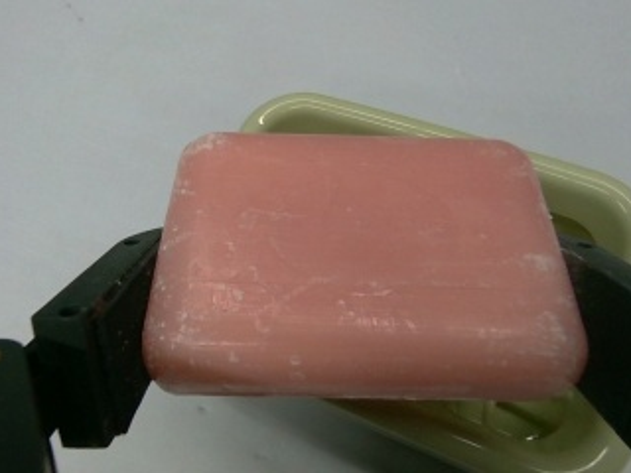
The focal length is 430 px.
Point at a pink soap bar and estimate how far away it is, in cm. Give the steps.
Location: (359, 280)
Edges: (157, 263), (564, 270)
Size in pixels = sqrt((564 - 157)^2 + (270 - 263)^2) = 407 px
Real size: about 6.9 cm
Distance from the camera = focal length * real size / size in pixels = 430 * 6.9 / 407 = 7.3 cm
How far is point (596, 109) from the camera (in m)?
0.17
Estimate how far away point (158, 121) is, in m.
0.18
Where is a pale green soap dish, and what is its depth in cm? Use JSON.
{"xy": [547, 436], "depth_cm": 10.6}
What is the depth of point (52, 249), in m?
0.16
